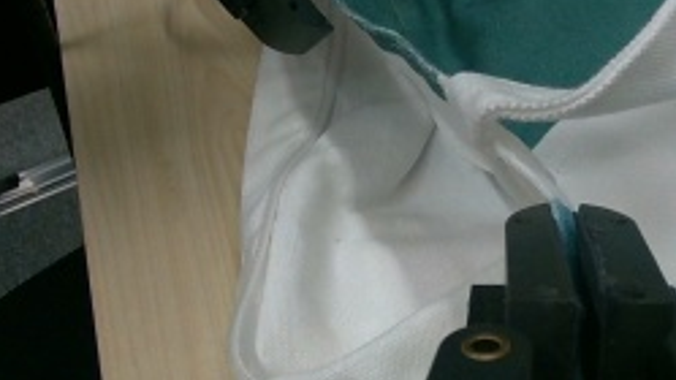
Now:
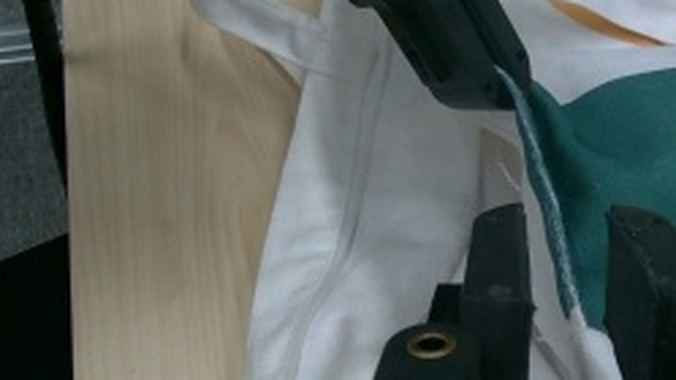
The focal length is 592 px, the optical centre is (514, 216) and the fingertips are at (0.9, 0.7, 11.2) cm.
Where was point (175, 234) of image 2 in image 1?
[174, 169]
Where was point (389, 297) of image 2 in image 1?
[361, 168]
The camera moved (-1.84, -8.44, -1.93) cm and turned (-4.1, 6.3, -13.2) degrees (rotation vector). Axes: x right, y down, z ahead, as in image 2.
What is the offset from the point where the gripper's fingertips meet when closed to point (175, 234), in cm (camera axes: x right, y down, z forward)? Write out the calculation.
In image 1: (174, 169)
Lens distortion: small
Without the rotation = (174, 169) rotated by (4.1, -6.3, 13.2) degrees = (103, 30)
Shift in y = 30 - 234 = -204 px
Pixels from centre = 30 - 216 = -186 px
Depth = (focal length * move down - pixels from centre * move ahead) / shift = (592 * (-8.44) - (-186) * (-1.93)) / (-204) = (-4996.48 - 358.98) / (-204) = -5355.46 / (-204) = 26.3 cm
Right of the camera = (x - centre x) * depth / focal length = (175 - 514) * 26.3 / 592 = -15.1 cm
Down from the camera = (y - centre y) * depth / focal length = (234 - 216) * 26.3 / 592 = 0.8 cm
Offset = (right, down, depth) - fingertips = (-15.1, 0.8, 26.3) - (0.9, 0.7, 11.2) = (-16.0, 0.1, 15.1) cm
Is that point where the fingertips would close? no
